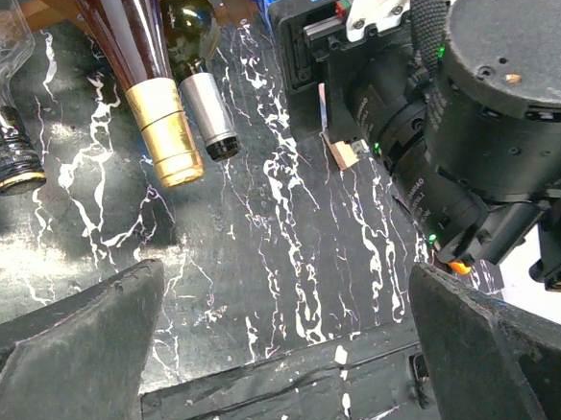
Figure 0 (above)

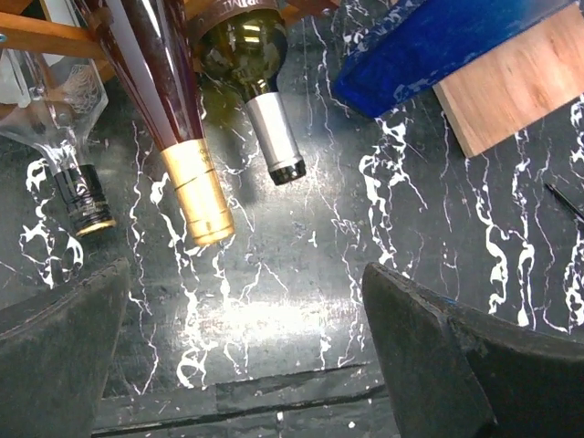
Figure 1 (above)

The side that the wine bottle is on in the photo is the left.
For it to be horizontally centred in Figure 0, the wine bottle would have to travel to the right.
